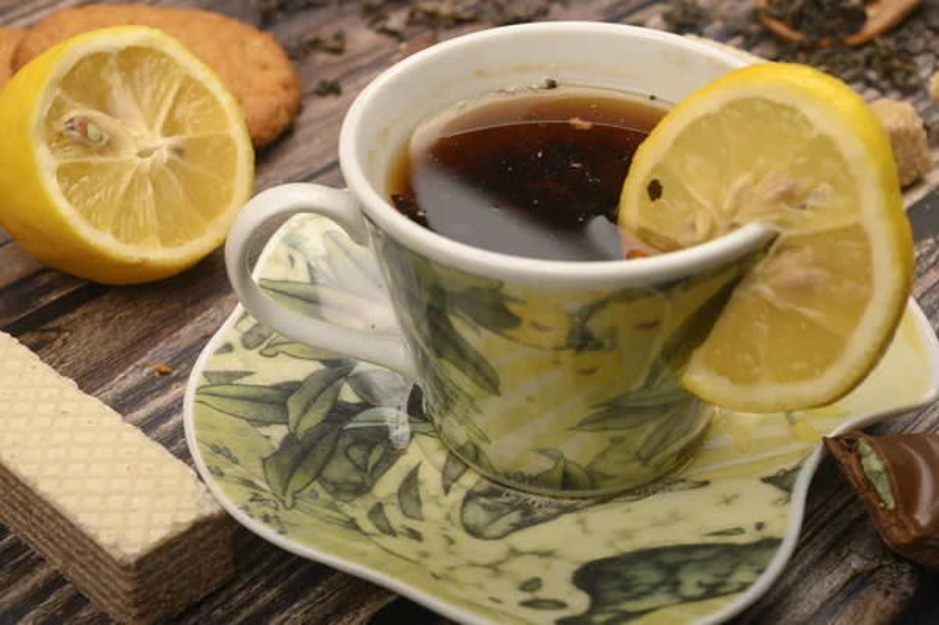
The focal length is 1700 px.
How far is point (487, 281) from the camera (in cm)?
28.7
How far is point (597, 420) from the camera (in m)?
0.310
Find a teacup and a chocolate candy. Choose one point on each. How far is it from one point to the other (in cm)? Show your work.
Teacup: pixel (507, 314), depth ≈ 29.2 cm
Chocolate candy: pixel (895, 487), depth ≈ 30.8 cm
Difference in the image plane ≈ 7.7 cm
Depth difference = 30.8 − 29.2 = 1.6 cm
Distance = √(difference in the image plane² + depth difference²) = √(7.7² + 1.6²) = 7.9 cm
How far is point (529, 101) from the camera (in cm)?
34.7
